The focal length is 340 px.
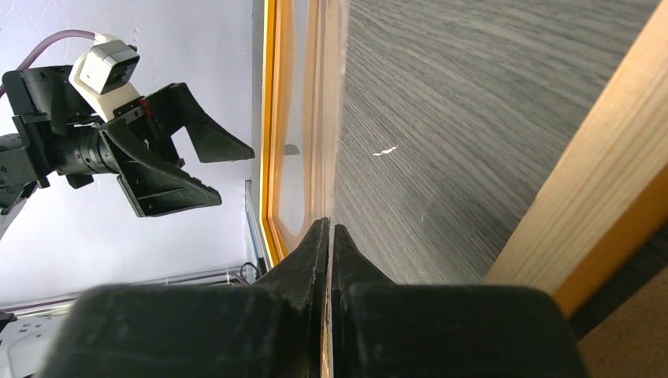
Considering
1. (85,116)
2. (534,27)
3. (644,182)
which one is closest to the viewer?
(644,182)

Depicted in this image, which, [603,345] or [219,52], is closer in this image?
[603,345]

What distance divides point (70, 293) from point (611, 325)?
100.5 centimetres

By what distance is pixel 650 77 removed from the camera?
2.41 inches

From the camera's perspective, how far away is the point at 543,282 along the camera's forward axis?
8.3 centimetres

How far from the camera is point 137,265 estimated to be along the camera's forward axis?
803mm

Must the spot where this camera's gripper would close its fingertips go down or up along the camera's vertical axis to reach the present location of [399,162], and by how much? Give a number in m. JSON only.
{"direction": "up", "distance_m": 0.030}

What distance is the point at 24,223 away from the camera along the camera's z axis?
65.6 centimetres

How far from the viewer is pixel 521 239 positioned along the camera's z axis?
0.089m

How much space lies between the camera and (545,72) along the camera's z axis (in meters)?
0.089

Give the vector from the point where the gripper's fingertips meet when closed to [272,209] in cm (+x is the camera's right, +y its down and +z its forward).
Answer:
(-8.0, 0.8, 29.4)

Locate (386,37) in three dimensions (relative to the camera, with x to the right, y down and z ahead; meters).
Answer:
(0.024, -0.072, 0.161)

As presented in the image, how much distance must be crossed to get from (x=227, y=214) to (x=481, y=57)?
0.765 metres

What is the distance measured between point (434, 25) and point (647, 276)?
0.102 meters

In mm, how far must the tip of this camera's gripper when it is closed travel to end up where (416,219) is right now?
39

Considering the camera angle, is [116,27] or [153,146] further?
[116,27]

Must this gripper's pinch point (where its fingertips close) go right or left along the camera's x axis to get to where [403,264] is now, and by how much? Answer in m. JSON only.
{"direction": "right", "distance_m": 0.036}

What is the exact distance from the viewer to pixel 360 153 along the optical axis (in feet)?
0.650

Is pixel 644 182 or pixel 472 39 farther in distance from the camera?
pixel 472 39

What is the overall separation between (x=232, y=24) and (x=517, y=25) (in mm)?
559

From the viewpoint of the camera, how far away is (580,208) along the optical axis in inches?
2.88

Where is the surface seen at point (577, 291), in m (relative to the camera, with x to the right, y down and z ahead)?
(0.057, 0.024, 0.080)

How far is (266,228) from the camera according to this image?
17.77 inches

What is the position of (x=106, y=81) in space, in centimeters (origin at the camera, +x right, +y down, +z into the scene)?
(-21.5, -10.2, 31.6)

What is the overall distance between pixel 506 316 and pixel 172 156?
44.2 centimetres

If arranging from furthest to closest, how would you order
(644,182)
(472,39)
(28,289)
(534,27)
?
(28,289) > (472,39) > (534,27) > (644,182)

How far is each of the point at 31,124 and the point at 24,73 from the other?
5.1 cm
